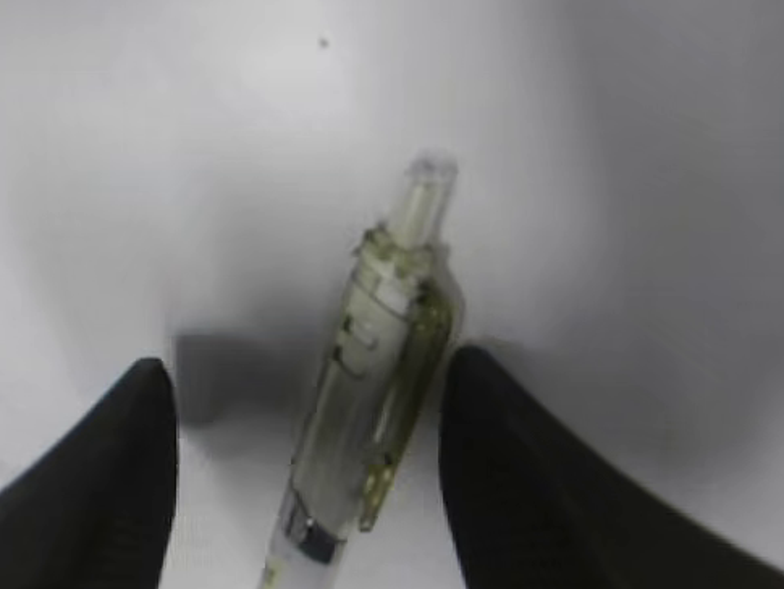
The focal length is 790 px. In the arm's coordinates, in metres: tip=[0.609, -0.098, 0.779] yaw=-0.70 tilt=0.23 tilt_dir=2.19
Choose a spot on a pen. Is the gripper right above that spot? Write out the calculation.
Pen: pixel (369, 382)
Where the gripper would land: (312, 419)
Error right in the picture ~ 0.009 m
Error up in the picture ~ 0.011 m
Picture right, in the arm's axes = (cos(yaw), sin(yaw)) = (cos(-0.70), sin(-0.70)) = (0.765, -0.644)
Picture up, in the arm's axes = (-sin(yaw), cos(yaw)) = (0.644, 0.765)
Move = error right * picture right + error up * picture up = 0.009 * (0.765, -0.644) + 0.011 * (0.644, 0.765) = (0.014, 0.003) m
Goal = tip + move = (0.609, -0.098) + (0.014, 0.003) = (0.623, -0.095) m
Distance to move = sqrt(0.014**2 + 0.003**2) = 0.014 m
Lined up (within 0.02 m)? 0.014 < 0.02, so yes
